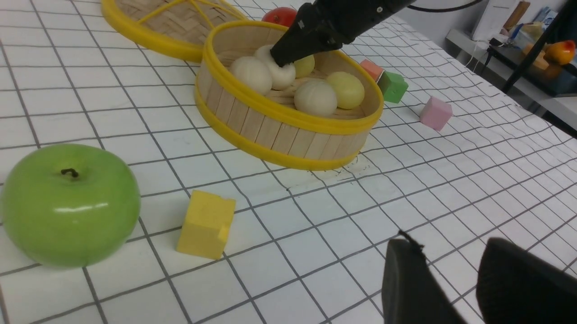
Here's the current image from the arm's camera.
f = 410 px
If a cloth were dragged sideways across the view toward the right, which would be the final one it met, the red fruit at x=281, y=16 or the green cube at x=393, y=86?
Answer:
the green cube
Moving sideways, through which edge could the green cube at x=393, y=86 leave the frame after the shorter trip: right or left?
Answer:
right
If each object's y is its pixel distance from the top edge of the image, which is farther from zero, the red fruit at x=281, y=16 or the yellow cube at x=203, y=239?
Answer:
the yellow cube
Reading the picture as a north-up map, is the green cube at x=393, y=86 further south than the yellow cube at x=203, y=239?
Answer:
no
